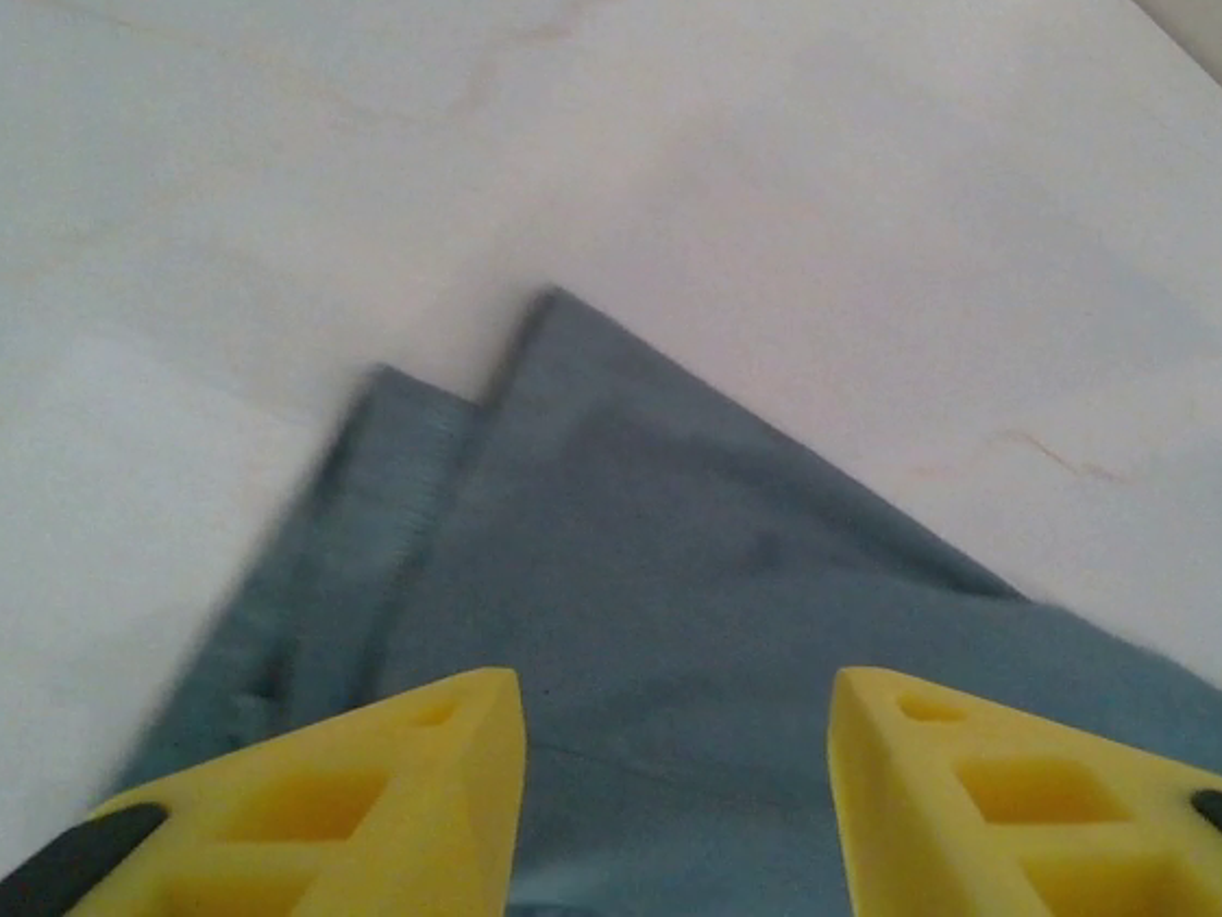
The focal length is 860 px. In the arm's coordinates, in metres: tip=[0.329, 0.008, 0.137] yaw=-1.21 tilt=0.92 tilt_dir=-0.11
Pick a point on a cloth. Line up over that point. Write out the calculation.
Cloth: at (687, 591)
Where the gripper would land: (408, 704)
Error right in the picture ≈ 0.072 m
Error up in the picture ≈ 0.029 m
Picture right, in the arm's axes = (cos(yaw), sin(yaw)) = (cos(-1.21), sin(-1.21)) = (0.353, -0.936)
Picture up, in the arm's axes = (-sin(yaw), cos(yaw)) = (0.936, 0.353)
Move = error right · picture right + error up · picture up = 0.072 · (0.353, -0.936) + 0.029 · (0.936, 0.353) = (0.053, -0.057) m
Target = tip + move = (0.329, 0.008) + (0.053, -0.057) = (0.382, -0.049) m
Distance to move = √(0.053² + (-0.057)²) = 0.078 m
Lined up before moving (within 0.02 m)? 0.078 ≥ 0.02, so no
